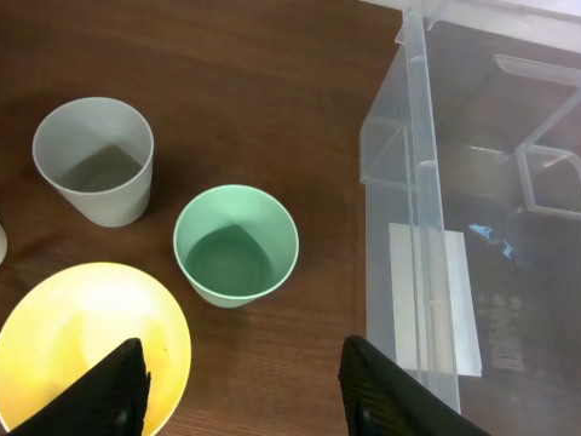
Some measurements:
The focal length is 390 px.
Which side edge of the image, left or right, would the yellow bowl near [99, 303] reach first if pushed sideways along the shortest route out? Left.
Which side of centre, right or left, is the only one the part of the yellow bowl near [99, 303] is absent from? Right.
